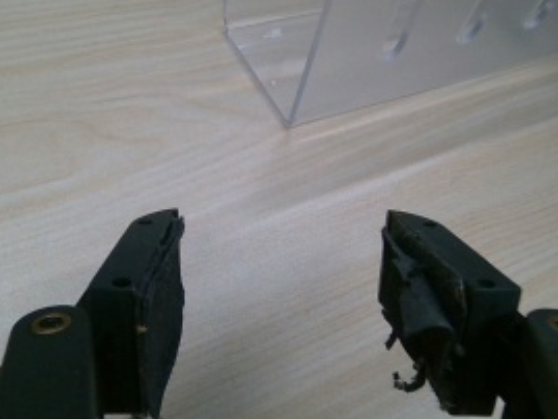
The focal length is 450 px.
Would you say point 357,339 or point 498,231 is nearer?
point 357,339

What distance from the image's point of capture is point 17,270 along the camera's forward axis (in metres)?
0.132

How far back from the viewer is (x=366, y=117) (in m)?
0.199

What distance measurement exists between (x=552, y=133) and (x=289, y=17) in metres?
0.134

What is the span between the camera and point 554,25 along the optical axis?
0.714 ft

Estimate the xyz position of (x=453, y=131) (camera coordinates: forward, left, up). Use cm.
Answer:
(20.5, -7.6, 3.4)

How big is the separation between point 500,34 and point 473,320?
16.8 centimetres

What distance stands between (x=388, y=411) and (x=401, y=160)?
99mm

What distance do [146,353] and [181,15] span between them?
0.601ft

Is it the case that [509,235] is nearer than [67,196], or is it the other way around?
[67,196]

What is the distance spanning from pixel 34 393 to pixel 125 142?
0.127 meters

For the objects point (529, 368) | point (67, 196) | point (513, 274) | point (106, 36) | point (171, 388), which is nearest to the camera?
point (529, 368)

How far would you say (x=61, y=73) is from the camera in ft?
0.584

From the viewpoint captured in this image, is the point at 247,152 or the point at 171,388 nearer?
the point at 171,388

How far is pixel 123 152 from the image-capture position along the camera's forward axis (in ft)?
0.536

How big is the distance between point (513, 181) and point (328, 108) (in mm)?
83

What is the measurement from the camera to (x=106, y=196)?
15.2 centimetres

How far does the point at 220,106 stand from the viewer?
0.185m

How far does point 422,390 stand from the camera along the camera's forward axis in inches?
5.47

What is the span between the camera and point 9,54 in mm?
178

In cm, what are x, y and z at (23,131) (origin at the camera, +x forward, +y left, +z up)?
(16.0, 9.4, 2.9)

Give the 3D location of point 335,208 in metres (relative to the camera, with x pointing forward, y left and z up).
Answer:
(0.170, -0.020, 0.000)

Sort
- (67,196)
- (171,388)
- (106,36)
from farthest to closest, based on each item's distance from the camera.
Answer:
1. (106,36)
2. (67,196)
3. (171,388)
